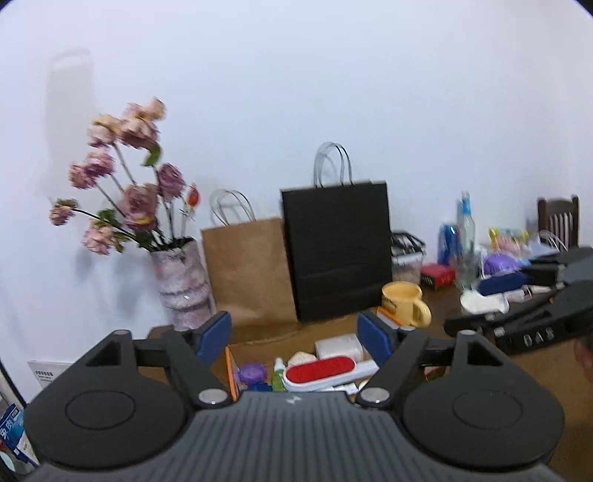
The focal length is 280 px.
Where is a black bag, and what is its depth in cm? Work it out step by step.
Location: (338, 233)
Endpoints: (285, 235), (389, 225)
Size in pixels = sqrt((389 - 285)^2 + (235 - 225)^2) = 104 px
True size: about 25.7 cm
Depth = focal length * true size / size in pixels = 280 * 25.7 / 104 = 69.2 cm
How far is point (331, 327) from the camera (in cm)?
54.1
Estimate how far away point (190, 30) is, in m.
0.554
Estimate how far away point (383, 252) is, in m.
0.670
